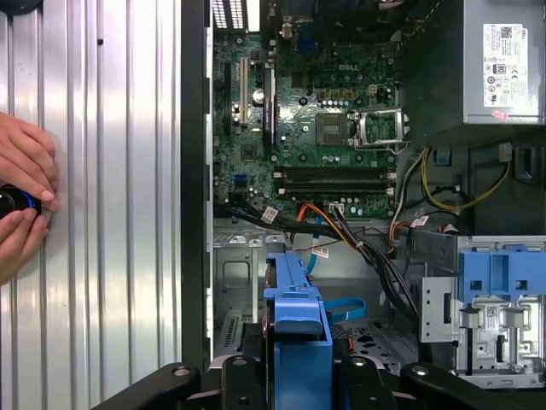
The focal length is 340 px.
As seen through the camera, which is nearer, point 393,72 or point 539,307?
point 539,307

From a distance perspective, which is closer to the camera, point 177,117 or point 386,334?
point 386,334

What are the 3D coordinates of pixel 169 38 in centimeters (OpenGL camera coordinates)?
(-14.1, 23.6, -46.3)

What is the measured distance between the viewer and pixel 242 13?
400 mm

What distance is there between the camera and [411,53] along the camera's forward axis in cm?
42.2

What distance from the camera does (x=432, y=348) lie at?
1.111 feet

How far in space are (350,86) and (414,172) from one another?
0.143 m

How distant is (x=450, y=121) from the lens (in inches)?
13.25

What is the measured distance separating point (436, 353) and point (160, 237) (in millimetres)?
359

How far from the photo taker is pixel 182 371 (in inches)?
4.25

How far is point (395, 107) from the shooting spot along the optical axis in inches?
17.36

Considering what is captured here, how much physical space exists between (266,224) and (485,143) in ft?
0.946

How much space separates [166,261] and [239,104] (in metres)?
0.234

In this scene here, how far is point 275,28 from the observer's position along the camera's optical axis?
16.54 inches

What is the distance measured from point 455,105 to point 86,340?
21.16 inches

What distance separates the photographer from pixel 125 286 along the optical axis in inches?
18.27

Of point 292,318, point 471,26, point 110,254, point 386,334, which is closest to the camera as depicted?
point 292,318

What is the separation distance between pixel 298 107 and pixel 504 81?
0.230m

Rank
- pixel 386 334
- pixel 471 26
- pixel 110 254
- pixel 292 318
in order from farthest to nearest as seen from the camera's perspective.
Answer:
pixel 110 254 > pixel 386 334 > pixel 471 26 > pixel 292 318

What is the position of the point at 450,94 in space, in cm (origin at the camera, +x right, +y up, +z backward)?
(17.9, 11.6, -33.6)

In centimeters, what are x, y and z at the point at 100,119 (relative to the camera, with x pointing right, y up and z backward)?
(-23.6, 12.5, -46.1)

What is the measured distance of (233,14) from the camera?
1.322 ft
